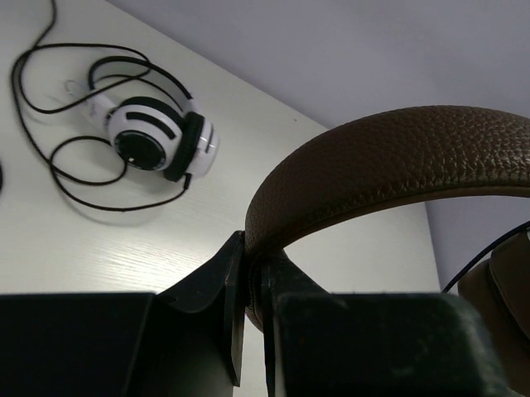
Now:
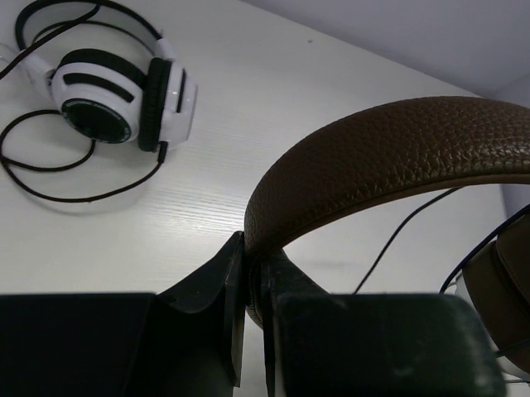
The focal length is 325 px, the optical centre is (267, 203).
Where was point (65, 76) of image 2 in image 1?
[127, 113]
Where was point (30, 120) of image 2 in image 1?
[79, 142]
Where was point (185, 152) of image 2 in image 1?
[196, 188]
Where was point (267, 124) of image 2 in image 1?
[260, 177]
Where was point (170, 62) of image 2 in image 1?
[202, 117]
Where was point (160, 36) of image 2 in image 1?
[191, 97]
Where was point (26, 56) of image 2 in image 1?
[95, 94]
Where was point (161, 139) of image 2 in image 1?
[187, 171]
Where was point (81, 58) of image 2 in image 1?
[142, 102]
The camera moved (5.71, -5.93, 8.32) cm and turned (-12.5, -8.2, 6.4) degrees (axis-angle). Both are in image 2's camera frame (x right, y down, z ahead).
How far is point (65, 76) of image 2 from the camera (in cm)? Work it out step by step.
Same point in image 1: (127, 113)
Lens distortion: small
With the camera's turn undone = (127, 113) rotated by (12.5, 8.2, -6.4) degrees = (157, 53)
Parallax in x = 157 − 65 = 92 px
Pixels from centre = 157 − 267 = -110 px
Depth = (focal length × move right − pixels from centre × move ahead) / parallax = (325 × 5.71 − (-110) × 8.32) / 92 = (1855.75 − (-915.2)) / 92 = 2770.95 / 92 = 30.1 cm
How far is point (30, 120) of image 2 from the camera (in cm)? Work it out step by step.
Same point in image 1: (79, 142)
Lens distortion: small
With the camera's turn undone = (79, 142) rotated by (12.5, 8.2, -6.4) degrees = (119, 91)
Parallax in x = 119 − 30 = 89 px
Pixels from centre = 119 − 267 = -148 px
Depth = (focal length × move right − pixels from centre × move ahead) / parallax = (325 × 5.71 − (-148) × 8.32) / 89 = (1855.75 − (-1231.36)) / 89 = 3087.11 / 89 = 34.7 cm
